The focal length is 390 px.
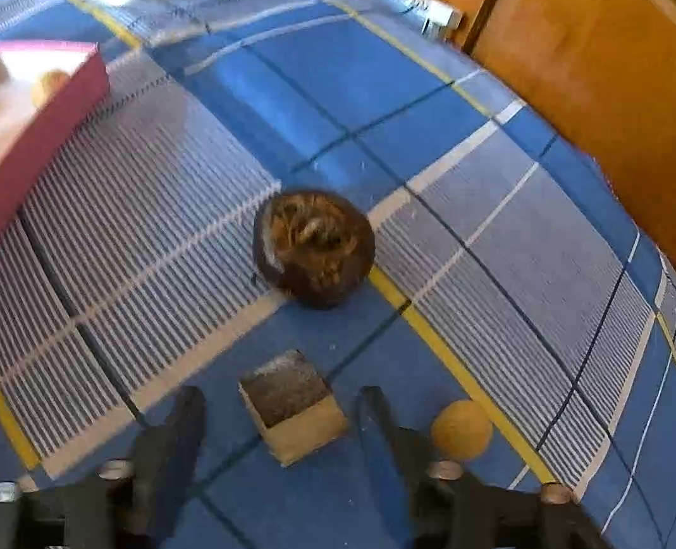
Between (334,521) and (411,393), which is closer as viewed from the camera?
(334,521)

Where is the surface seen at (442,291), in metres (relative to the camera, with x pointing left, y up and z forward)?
(-0.047, -0.007, 0.171)

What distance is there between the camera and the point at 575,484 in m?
0.149

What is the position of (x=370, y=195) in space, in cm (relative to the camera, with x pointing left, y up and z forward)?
(-1.6, 3.7, 18.2)

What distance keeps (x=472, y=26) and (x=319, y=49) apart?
0.158 m

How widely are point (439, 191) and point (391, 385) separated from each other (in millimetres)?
103

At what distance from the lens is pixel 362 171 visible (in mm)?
187

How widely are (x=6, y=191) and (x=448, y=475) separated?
0.627 ft

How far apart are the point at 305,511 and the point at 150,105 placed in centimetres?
20.2

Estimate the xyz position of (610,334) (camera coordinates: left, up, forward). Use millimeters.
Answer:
(-166, -33, 190)

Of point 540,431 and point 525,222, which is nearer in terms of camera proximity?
point 540,431

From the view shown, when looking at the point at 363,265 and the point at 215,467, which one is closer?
the point at 215,467

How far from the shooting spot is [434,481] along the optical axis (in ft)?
0.256

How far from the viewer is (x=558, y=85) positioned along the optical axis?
0.846ft

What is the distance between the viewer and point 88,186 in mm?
145

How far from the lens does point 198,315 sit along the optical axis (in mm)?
139

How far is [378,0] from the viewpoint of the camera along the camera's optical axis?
285mm

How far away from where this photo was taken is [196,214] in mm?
156

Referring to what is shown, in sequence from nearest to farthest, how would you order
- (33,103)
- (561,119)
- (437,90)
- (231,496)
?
(231,496), (33,103), (437,90), (561,119)

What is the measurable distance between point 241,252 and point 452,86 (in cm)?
19.5

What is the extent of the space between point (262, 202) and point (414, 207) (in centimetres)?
7.6

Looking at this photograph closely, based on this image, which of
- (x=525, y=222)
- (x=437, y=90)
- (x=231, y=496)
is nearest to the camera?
(x=231, y=496)

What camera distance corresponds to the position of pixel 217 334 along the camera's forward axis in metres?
0.139
